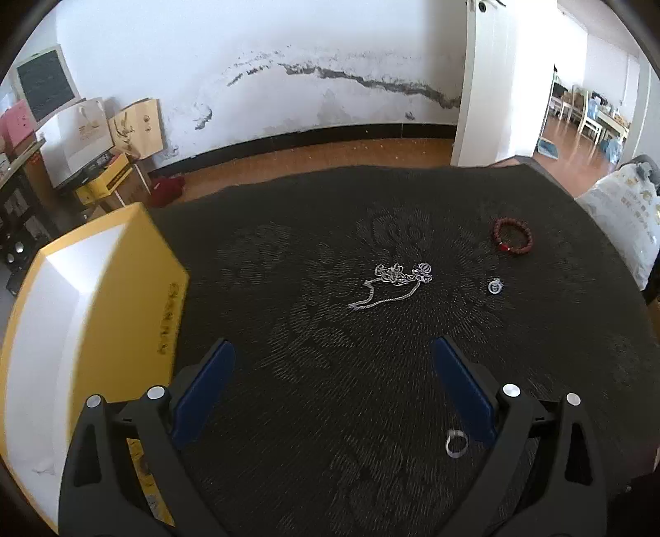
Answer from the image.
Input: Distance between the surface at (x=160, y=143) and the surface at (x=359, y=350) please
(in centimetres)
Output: About 158.7 centimetres apart.
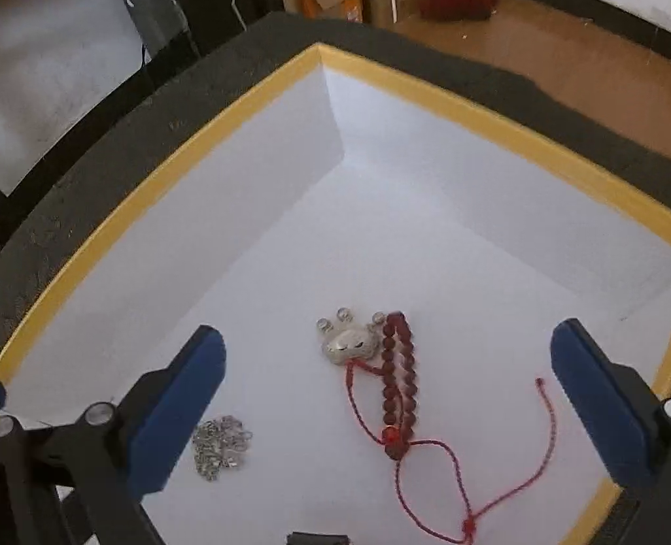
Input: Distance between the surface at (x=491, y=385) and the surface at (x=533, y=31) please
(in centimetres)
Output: About 129.8 centimetres apart.
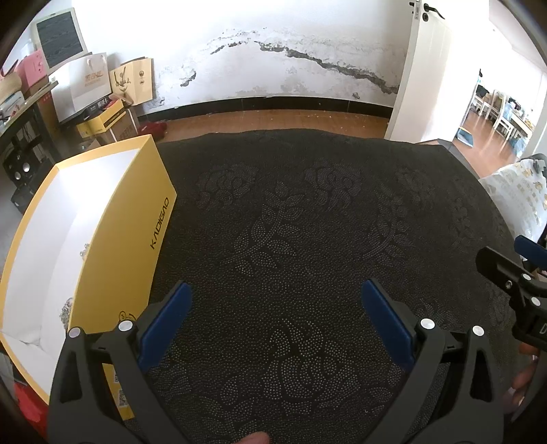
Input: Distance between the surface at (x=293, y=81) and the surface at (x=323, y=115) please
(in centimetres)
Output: About 34.2 centimetres apart.
